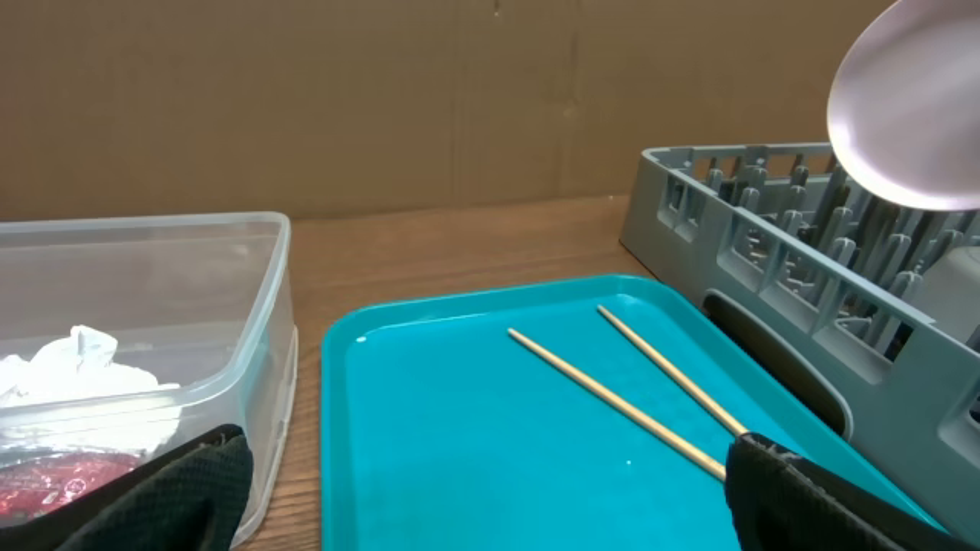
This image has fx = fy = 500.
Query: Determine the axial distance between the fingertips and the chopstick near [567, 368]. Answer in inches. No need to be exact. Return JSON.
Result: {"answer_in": 9}
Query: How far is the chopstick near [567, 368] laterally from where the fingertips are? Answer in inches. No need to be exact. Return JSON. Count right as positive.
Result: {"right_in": 2}
